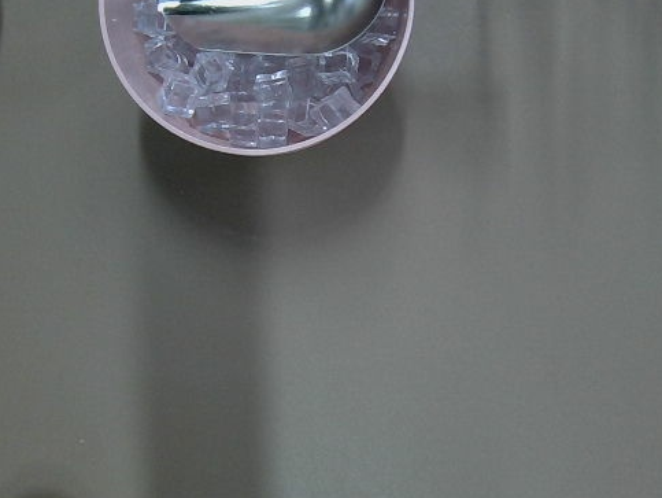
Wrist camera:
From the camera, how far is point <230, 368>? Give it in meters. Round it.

It's 0.48 m away.

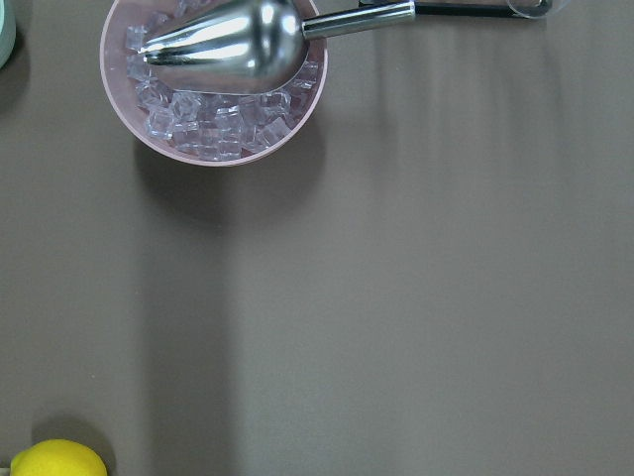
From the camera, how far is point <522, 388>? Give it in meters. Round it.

It's 0.49 m away.

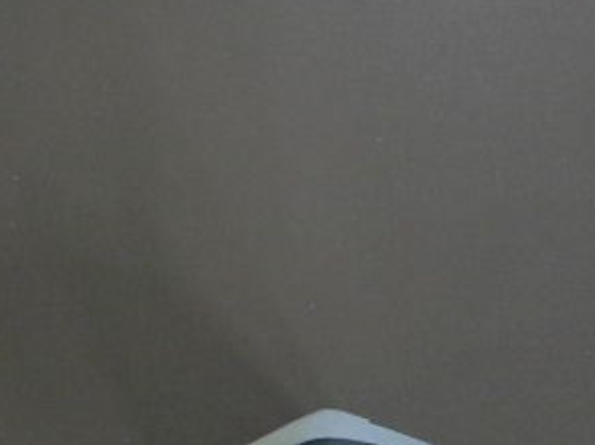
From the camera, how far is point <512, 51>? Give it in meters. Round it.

It's 0.38 m away.

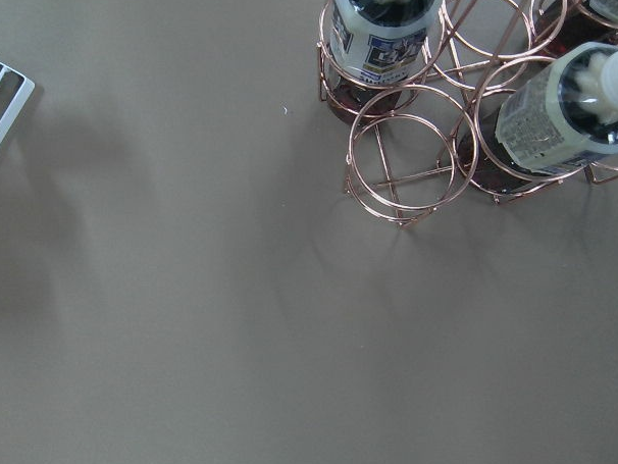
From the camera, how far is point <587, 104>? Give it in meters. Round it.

It's 0.24 m away.

